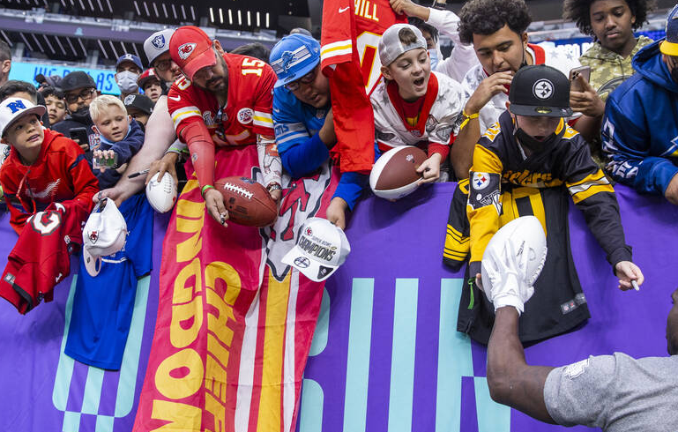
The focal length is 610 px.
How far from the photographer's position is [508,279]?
2.15m

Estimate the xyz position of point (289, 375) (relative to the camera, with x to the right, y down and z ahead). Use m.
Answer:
(-0.26, 0.85, 3.33)

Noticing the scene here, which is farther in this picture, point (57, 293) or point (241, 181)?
point (57, 293)

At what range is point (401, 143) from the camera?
3549mm

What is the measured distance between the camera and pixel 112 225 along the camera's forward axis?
3687mm

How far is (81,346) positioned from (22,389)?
0.51 m

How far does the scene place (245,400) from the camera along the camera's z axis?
336 cm

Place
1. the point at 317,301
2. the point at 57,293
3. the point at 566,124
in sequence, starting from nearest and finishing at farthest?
1. the point at 566,124
2. the point at 317,301
3. the point at 57,293

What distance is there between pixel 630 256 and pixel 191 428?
2.25m

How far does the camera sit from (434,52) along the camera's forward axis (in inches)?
223

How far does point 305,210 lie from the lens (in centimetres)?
367

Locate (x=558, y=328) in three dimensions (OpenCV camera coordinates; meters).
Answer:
(0.98, 0.50, 2.75)

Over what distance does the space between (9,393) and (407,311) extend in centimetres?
269

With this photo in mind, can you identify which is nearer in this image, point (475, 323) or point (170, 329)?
point (475, 323)

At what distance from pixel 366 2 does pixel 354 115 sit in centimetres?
85

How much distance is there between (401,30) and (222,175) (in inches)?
59.2

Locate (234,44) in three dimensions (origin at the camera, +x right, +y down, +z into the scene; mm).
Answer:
(-4160, -6867, 24286)

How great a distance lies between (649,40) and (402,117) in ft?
5.33

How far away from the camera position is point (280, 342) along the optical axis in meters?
3.42

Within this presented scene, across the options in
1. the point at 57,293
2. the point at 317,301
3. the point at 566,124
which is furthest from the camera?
the point at 57,293

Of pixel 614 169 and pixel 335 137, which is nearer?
pixel 614 169

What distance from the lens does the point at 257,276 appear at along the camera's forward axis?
11.9 feet

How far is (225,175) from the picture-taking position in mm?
3973
